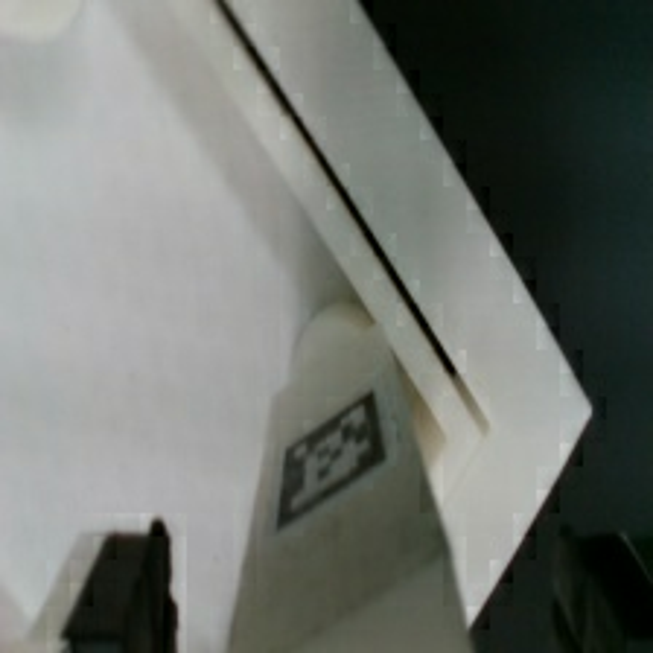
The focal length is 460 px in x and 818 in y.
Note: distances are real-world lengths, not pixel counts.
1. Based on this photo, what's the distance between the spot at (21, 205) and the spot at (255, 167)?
2.7 inches.
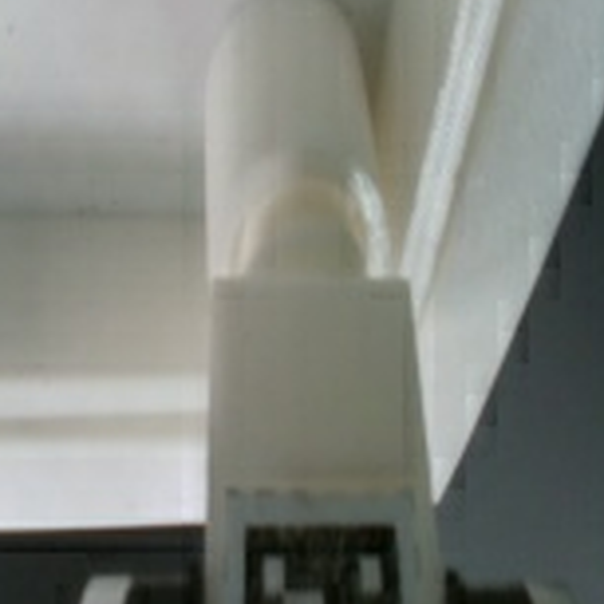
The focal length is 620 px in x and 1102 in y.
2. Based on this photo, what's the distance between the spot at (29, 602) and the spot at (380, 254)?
6.5 inches.
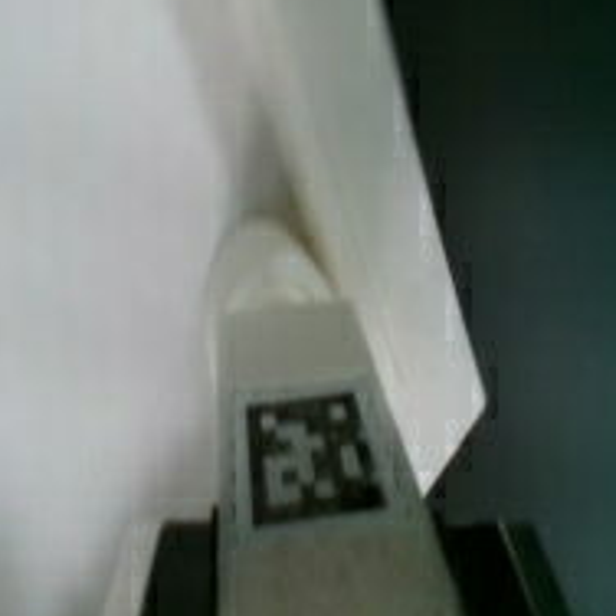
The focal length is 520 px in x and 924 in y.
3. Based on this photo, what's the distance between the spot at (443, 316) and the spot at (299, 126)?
2.0 inches.
